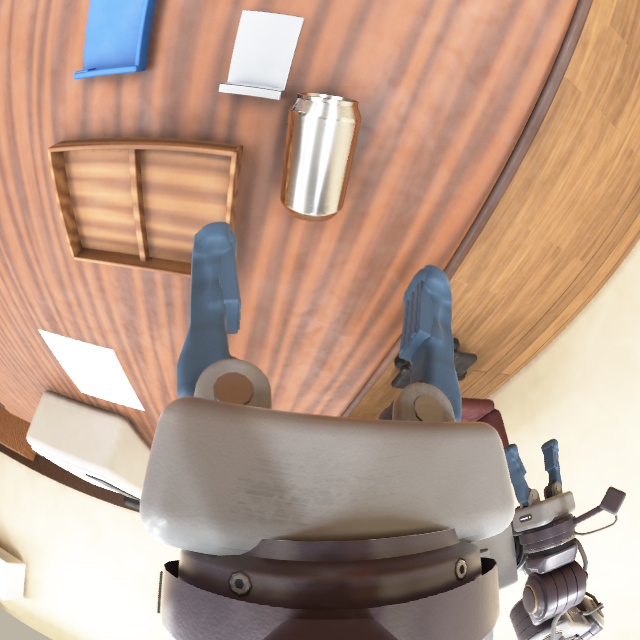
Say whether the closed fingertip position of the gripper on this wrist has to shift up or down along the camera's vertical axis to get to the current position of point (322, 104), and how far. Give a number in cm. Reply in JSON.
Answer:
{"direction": "up", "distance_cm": 15.0}

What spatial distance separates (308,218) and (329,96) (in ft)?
0.42

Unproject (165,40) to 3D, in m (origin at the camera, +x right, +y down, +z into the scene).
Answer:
(-0.155, -0.280, 0.175)

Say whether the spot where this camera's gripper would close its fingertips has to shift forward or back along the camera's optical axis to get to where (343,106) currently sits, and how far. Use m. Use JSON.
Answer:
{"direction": "forward", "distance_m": 0.080}

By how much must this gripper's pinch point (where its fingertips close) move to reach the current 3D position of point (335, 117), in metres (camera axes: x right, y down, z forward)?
(0.010, -0.140, 0.082)

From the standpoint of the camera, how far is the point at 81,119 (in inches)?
8.59

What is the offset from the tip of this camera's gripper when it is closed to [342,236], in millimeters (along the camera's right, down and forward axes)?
(25, -81, 242)

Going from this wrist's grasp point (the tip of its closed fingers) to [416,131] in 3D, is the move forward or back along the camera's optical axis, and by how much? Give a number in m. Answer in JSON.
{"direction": "forward", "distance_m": 0.139}

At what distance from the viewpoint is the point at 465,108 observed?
232 mm

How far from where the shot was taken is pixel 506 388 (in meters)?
2.12

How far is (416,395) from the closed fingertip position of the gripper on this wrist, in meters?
0.07

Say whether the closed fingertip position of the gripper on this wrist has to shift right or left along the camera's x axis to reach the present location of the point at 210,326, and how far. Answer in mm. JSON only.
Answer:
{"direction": "left", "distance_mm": 32}

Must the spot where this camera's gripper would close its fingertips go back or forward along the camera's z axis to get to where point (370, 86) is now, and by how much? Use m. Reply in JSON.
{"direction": "forward", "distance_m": 0.106}

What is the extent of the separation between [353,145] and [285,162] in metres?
0.06

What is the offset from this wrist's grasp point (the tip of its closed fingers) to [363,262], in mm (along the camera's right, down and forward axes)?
(55, -53, 271)

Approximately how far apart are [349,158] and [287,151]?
0.185 ft

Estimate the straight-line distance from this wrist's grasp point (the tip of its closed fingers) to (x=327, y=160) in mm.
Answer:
158

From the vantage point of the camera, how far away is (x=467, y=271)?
4.324ft

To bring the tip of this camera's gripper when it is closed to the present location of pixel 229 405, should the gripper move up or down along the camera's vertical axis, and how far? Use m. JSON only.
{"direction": "down", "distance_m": 0.039}

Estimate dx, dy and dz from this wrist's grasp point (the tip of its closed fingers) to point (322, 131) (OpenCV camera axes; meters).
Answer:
(-0.001, -0.131, 0.090)
